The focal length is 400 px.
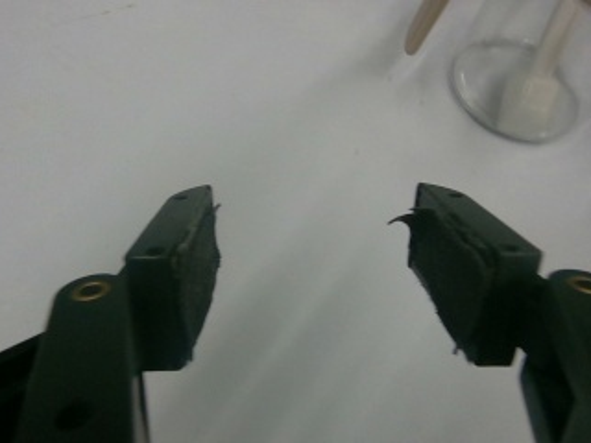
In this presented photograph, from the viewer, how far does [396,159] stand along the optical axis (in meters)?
0.208

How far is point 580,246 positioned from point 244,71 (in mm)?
194

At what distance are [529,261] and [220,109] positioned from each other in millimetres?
171

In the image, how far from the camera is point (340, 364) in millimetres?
167

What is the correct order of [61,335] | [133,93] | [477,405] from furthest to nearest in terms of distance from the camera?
[133,93]
[477,405]
[61,335]

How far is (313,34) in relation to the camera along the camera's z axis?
233 millimetres

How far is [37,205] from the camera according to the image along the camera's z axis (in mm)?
180

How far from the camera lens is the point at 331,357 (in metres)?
0.168

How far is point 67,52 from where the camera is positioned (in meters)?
0.212

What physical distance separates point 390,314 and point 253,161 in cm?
9.7

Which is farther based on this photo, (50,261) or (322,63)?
(322,63)

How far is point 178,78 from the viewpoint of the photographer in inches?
8.38

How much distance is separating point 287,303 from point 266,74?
125 millimetres

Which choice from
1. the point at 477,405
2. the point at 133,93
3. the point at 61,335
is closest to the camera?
the point at 61,335

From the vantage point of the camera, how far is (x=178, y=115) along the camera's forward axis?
20.4cm

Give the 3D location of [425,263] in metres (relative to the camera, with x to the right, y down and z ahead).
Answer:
(0.031, 0.010, 0.096)

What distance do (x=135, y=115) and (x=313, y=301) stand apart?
12.9cm

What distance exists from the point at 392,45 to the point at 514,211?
4.60 inches

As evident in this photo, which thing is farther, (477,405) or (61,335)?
(477,405)

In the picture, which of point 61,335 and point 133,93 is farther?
point 133,93

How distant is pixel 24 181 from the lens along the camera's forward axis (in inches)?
7.22

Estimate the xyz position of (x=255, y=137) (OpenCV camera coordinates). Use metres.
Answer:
(-0.020, -0.043, 0.204)

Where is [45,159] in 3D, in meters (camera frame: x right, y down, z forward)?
(-0.120, -0.030, 0.188)
